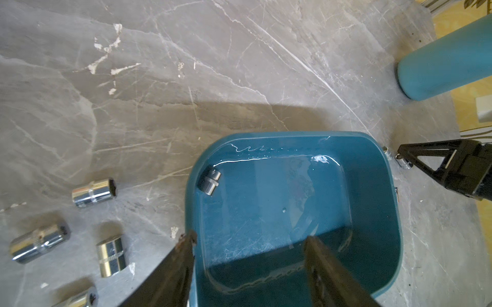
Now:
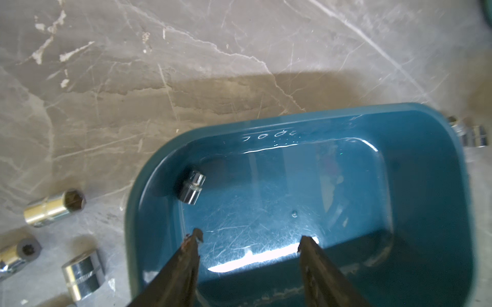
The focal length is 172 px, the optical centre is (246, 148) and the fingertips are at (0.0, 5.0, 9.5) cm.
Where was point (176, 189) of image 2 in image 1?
[198, 184]
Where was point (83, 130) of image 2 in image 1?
[122, 130]
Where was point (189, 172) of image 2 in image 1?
[209, 170]
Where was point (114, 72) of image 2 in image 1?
[153, 88]
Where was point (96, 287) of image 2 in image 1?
[124, 266]
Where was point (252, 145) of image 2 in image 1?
[256, 154]
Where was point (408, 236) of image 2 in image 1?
[361, 231]
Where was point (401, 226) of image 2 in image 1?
[357, 223]
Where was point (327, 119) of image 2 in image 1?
[309, 136]
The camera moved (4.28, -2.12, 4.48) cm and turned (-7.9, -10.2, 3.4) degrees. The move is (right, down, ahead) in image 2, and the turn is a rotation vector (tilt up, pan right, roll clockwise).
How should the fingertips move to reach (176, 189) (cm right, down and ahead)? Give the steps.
Match in image 1: (198, 184)
Lens distortion: small
Without the rotation = (198, 184) rotated by (7.9, 10.2, -3.4) degrees = (232, 161)
Shift in x = 232 − 176 = 56 px
Pixels from centre = 232 − 246 = -14 px
Depth = (focal length × move right − pixels from centre × move ahead) / shift = (172 × 4.28 − (-14) × 4.48) / 56 = (736.16 − (-62.72)) / 56 = 798.88 / 56 = 14.3 cm
Right of the camera ≈ -5.9 cm
Down from the camera ≈ 3.2 cm
Offset = (right, down, depth) − fingertips = (-5.9, 3.2, 14.3) − (0.0, 5.0, 9.5) = (-5.9, -1.8, 4.8) cm
Is that point where the fingertips would close? no
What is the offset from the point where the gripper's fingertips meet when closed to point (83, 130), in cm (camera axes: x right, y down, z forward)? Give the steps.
Match in image 1: (122, 130)
Lens distortion: small
Without the rotation = (122, 130) rotated by (7.9, 10.2, -3.4) degrees = (160, 115)
Shift in x = 160 − 83 = 77 px
Pixels from centre = 160 − 246 = -86 px
Depth = (focal length × move right − pixels from centre × move ahead) / shift = (172 × 4.28 − (-86) × 4.48) / 77 = (736.16 − (-385.28)) / 77 = 1121.44 / 77 = 14.6 cm
Right of the camera ≈ -14.0 cm
Down from the camera ≈ -1.4 cm
Offset = (right, down, depth) − fingertips = (-14.0, -1.4, 14.6) − (0.0, 5.0, 9.5) = (-14.0, -6.4, 5.1) cm
Is that point where the fingertips would close? no
